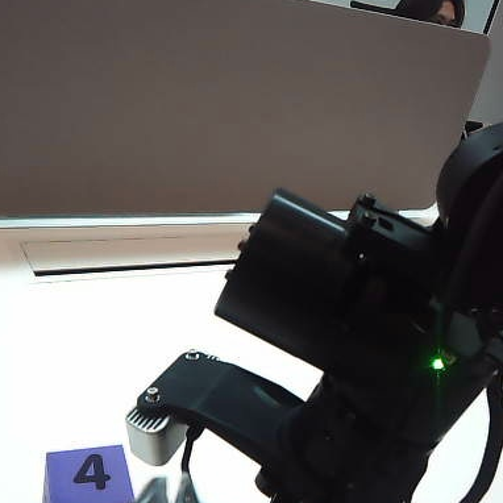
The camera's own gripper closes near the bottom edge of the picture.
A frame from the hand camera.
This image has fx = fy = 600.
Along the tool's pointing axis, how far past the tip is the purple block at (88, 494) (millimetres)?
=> Along the tool axis, the purple block at (88, 494) sits beyond the tool tip by 190 millimeters.
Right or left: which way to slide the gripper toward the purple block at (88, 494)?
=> In this image, the purple block at (88, 494) sits on the gripper's left.
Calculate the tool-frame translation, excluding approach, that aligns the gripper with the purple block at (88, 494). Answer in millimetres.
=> Aligning the claw with the purple block at (88, 494) in the end effector's frame takes 80 millimeters to the left and 226 millimeters down.
